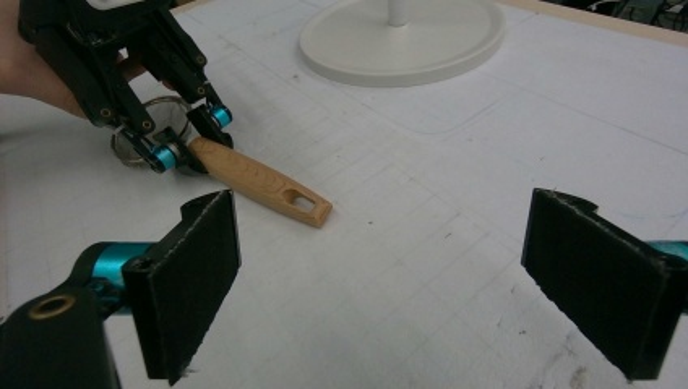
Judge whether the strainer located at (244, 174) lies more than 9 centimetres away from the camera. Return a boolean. true
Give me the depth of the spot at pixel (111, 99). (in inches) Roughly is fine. 8 inches
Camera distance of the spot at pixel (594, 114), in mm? 243 millimetres
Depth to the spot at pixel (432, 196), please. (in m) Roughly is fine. 0.21 metres
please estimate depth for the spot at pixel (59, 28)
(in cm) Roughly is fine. 20 centimetres
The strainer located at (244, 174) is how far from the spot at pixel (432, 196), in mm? 119 millimetres
